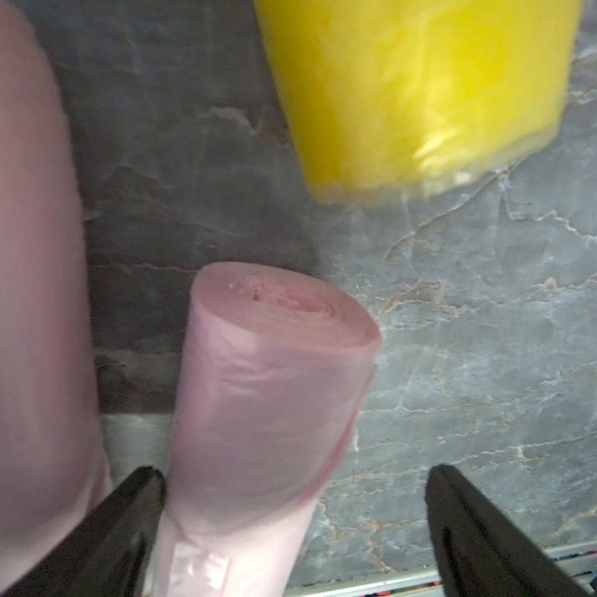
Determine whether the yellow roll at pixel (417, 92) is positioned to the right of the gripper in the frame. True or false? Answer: True.
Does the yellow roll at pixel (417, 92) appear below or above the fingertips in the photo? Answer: Above.
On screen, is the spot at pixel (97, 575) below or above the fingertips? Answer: Below.
